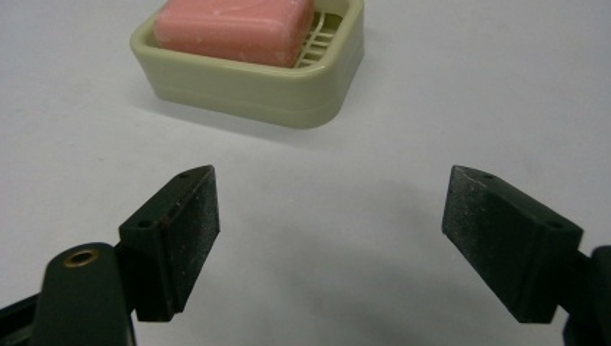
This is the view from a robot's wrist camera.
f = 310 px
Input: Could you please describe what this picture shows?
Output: A pink bar of soap sits in a pale green dish on a light surface, with two dark gripper fingers reaching in from the left and right.
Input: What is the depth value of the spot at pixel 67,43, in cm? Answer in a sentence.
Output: Measured from the camera, the spot at pixel 67,43 is 24.1 centimetres away.
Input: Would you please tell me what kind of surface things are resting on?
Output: They are resting on a plain, light grey or whitish surface.
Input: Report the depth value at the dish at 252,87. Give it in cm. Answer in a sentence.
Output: The dish at 252,87 lies at roughly 15.5 centimetres from the camera.
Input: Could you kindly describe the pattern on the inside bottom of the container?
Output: It has a slatted grid with narrow openings.
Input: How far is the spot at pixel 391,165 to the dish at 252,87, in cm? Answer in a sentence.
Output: The segment joining the spot at pixel 391,165 and the dish at 252,87 has a length of 7.7 centimetres.
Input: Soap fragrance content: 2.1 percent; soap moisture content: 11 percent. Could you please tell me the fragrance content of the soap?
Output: The fragrance content of the soap is 2.1 percent.
